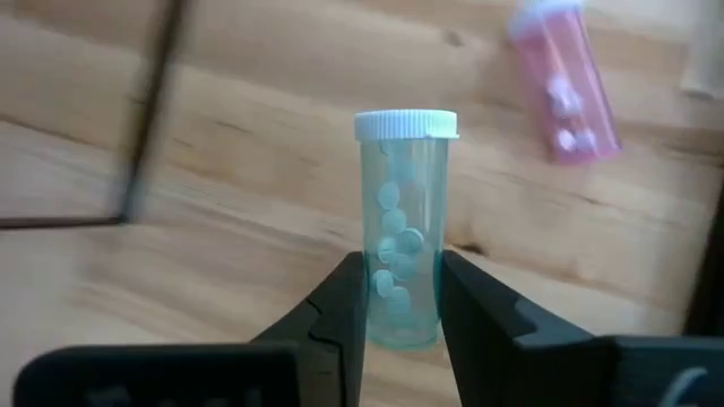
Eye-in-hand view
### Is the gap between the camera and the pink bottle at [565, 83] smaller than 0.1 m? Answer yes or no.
no

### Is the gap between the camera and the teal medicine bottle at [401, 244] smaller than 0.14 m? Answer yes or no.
yes

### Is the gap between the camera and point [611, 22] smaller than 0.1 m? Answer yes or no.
no

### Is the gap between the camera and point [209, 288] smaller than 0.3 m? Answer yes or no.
yes

